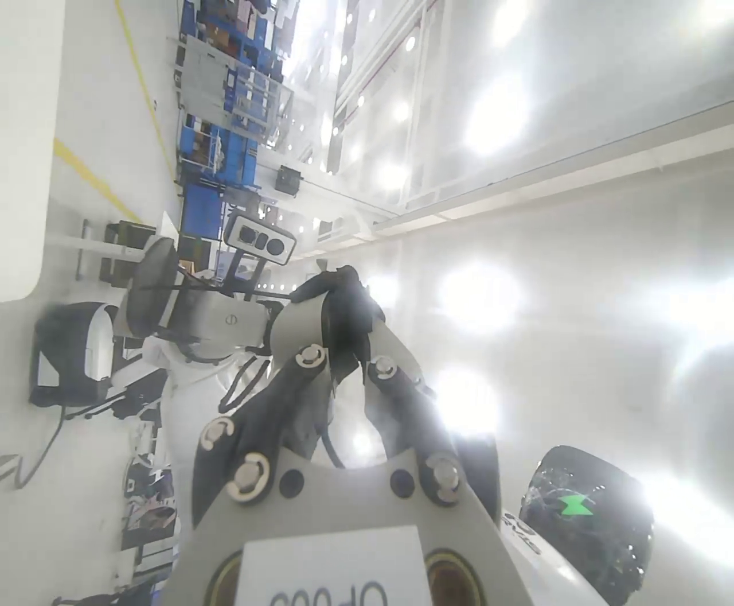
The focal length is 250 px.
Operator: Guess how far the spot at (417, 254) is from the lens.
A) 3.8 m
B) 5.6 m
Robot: B
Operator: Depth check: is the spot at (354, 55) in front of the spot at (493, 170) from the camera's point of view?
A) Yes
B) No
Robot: B
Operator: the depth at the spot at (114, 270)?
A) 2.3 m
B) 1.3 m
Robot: A
